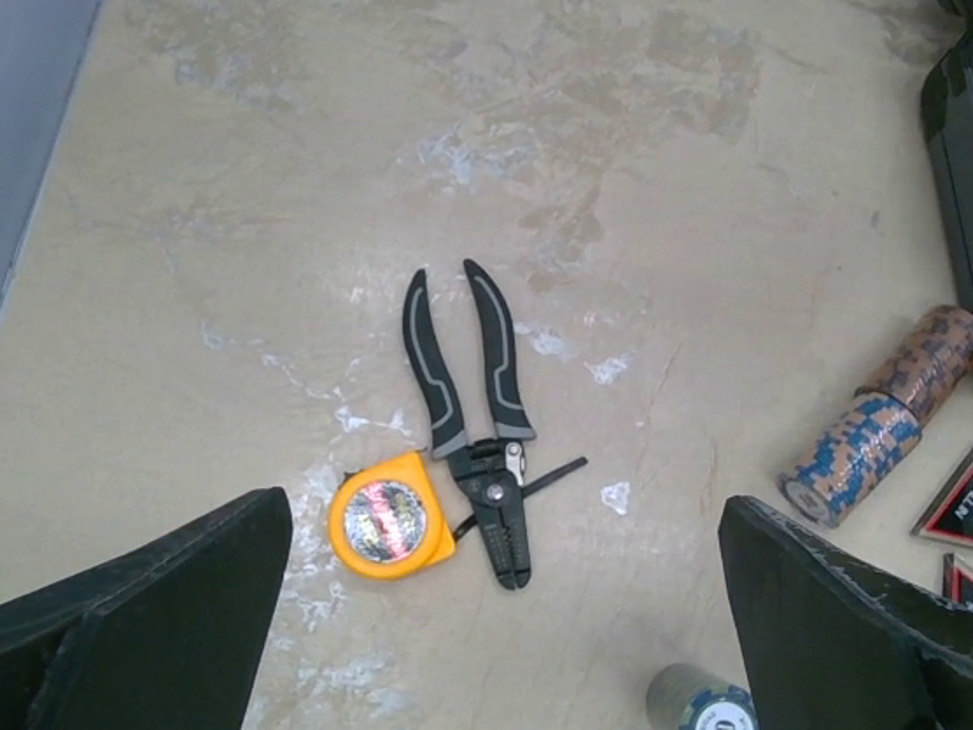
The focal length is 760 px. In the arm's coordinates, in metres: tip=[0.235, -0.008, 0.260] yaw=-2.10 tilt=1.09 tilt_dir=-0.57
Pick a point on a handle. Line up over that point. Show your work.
Handle: at (497, 335)
Spot straight below the gripper: (485, 547)
Error right in the picture ≈ 0.004 m
Error up in the picture ≈ 0.112 m
Picture right, in the arm's axes = (cos(yaw), sin(yaw)) = (cos(-2.10), sin(-2.10)) = (-0.505, -0.863)
Picture up, in the arm's axes = (-sin(yaw), cos(yaw)) = (0.863, -0.505)
Move = error right * picture right + error up * picture up = 0.004 * (-0.505, -0.863) + 0.112 * (0.863, -0.505) = (0.095, -0.060) m
Goal = tip + move = (0.235, -0.008) + (0.095, -0.060) = (0.330, -0.068) m
Distance to move = sqrt(0.095^2 + (-0.060)^2) = 0.112 m
Lined up before the move (within 0.02 m)? 0.112 >= 0.02, so no
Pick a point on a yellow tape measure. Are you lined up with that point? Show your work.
Yellow tape measure: at (391, 531)
Spot straight below the gripper: (485, 547)
Error right in the picture ≈ -0.047 m
Error up in the picture ≈ 0.007 m
Picture right, in the arm's axes = (cos(yaw), sin(yaw)) = (cos(-2.10), sin(-2.10)) = (-0.505, -0.863)
Picture up, in the arm's axes = (-sin(yaw), cos(yaw)) = (0.863, -0.505)
Move = error right * picture right + error up * picture up = -0.047 * (-0.505, -0.863) + 0.007 * (0.863, -0.505) = (0.030, 0.037) m
Goal = tip + move = (0.235, -0.008) + (0.030, 0.037) = (0.265, 0.029) m
Distance to move = sqrt(0.030^2 + 0.037^2) = 0.048 m
Lined up (within 0.02 m)? 0.048 >= 0.02, so no
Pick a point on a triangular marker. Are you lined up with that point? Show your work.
Triangular marker: at (972, 519)
Spot straight below the gripper: (485, 547)
Error right in the picture ≈ 0.269 m
Error up in the picture ≈ 0.017 m
Picture right, in the arm's axes = (cos(yaw), sin(yaw)) = (cos(-2.10), sin(-2.10)) = (-0.505, -0.863)
Picture up, in the arm's axes = (-sin(yaw), cos(yaw)) = (0.863, -0.505)
Move = error right * picture right + error up * picture up = 0.269 * (-0.505, -0.863) + 0.017 * (0.863, -0.505) = (-0.121, -0.241) m
Goal = tip + move = (0.235, -0.008) + (-0.121, -0.241) = (0.114, -0.249) m
Distance to move = sqrt((-0.121)^2 + (-0.241)^2) = 0.270 m
Lined up (within 0.02 m)? 0.270 >= 0.02, so no
